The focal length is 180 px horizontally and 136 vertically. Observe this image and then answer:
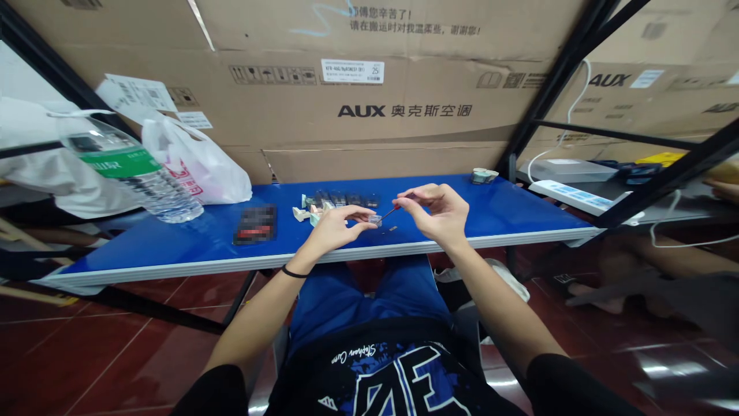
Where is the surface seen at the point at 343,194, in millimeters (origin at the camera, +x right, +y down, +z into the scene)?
(-87, -56, 512)

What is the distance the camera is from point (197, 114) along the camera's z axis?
478mm

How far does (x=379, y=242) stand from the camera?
0.419 m

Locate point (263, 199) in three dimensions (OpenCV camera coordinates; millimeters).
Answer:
(-345, -44, 570)

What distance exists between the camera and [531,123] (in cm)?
59.1

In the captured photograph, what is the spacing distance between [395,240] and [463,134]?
1.763ft

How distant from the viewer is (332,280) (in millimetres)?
524

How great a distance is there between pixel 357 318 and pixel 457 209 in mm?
415

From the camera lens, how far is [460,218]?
251mm

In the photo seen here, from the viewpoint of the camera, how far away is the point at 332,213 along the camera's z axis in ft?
1.005

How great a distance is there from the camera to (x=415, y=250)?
0.390 metres

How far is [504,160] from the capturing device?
69.2 cm

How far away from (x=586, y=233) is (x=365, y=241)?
55.3 cm

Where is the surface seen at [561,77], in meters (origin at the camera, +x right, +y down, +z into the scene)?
(0.505, -0.470, 0.497)

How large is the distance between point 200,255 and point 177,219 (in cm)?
14.8

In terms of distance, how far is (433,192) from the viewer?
0.242 metres
